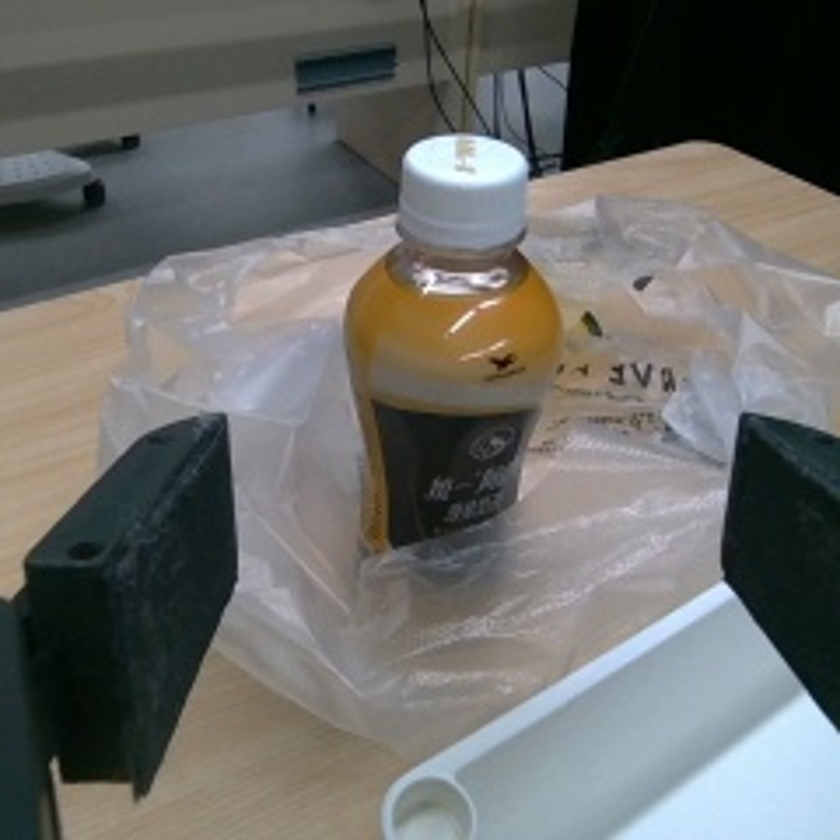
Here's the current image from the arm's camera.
* **line length the bottle at (453, 341) to the white tray at (673, 743):** 13.9 cm.
* **nearer of the white cap and the white tray:** The white cap.
* **the white cap aperture needed:** 2.8 cm.
